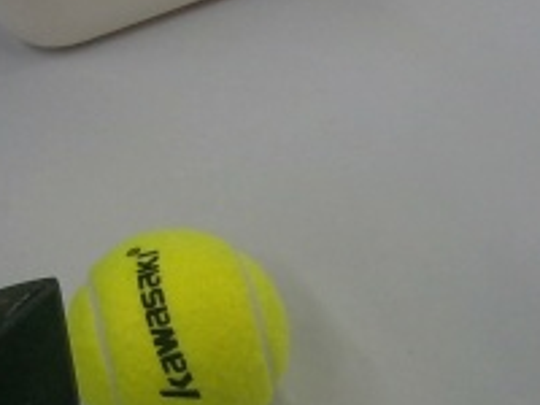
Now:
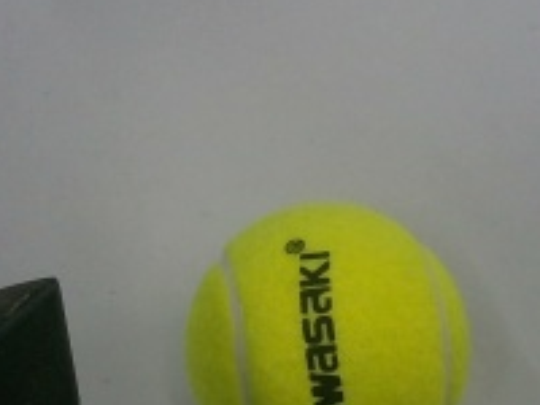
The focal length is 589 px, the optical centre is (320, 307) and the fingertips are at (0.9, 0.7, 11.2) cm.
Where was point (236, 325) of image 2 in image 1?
[95, 311]
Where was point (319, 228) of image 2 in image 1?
[151, 238]
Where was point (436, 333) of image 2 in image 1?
[244, 294]
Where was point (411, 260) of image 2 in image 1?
[220, 251]
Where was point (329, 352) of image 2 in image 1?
[161, 311]
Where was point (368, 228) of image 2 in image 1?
[188, 235]
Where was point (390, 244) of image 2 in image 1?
[204, 243]
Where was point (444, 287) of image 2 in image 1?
[252, 270]
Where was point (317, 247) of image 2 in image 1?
[149, 248]
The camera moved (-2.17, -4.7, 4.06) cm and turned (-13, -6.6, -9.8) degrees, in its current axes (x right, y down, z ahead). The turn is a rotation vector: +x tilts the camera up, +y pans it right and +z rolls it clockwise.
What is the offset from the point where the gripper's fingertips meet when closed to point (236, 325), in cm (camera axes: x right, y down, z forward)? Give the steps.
Match in image 1: (95, 311)
Lens distortion: small
Without the rotation = (95, 311) rotated by (13, 6.6, 9.8) degrees = (178, 145)
Parallax in y = 145 - 325 = -180 px
Pixels from centre = 145 - 307 = -162 px
Depth = (focal length * move down - pixels from centre * move ahead) / parallax = (589 * (-4.7) - (-162) * 4.06) / (-180) = (-2768.3 - (-657.72)) / (-180) = -2110.58 / (-180) = 11.7 cm
Right of the camera = (x - centre x) * depth / focal length = (236 - 320) * 11.7 / 589 = -1.7 cm
Down from the camera = (y - centre y) * depth / focal length = (325 - 307) * 11.7 / 589 = 0.4 cm
From the fingertips = (right, down, depth) - fingertips = (-1.7, 0.4, 11.7) - (0.9, 0.7, 11.2) = (-2.6, -0.3, 0.5) cm
Between the fingers? maybe
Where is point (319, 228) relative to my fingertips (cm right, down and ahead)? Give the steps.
Match in image 1: (151, 238)
Lens distortion: small
Without the rotation = (151, 238) rotated by (13, 6.6, 9.8) degrees = (241, 77)
Parallax in y = 77 - 228 = -151 px
Pixels from centre = 77 - 307 = -230 px
Depth = (focal length * move down - pixels from centre * move ahead) / parallax = (589 * (-4.7) - (-230) * 4.06) / (-151) = (-2768.3 - (-933.8)) / (-151) = -1834.5 / (-151) = 12.1 cm
Right of the camera = (x - centre x) * depth / focal length = (319 - 320) * 12.1 / 589 = 0.0 cm
Down from the camera = (y - centre y) * depth / focal length = (228 - 307) * 12.1 / 589 = -1.6 cm
From the fingertips = (right, down, depth) - fingertips = (0.0, -1.6, 12.1) - (0.9, 0.7, 11.2) = (-0.9, -2.3, 0.9) cm
Between the fingers? no
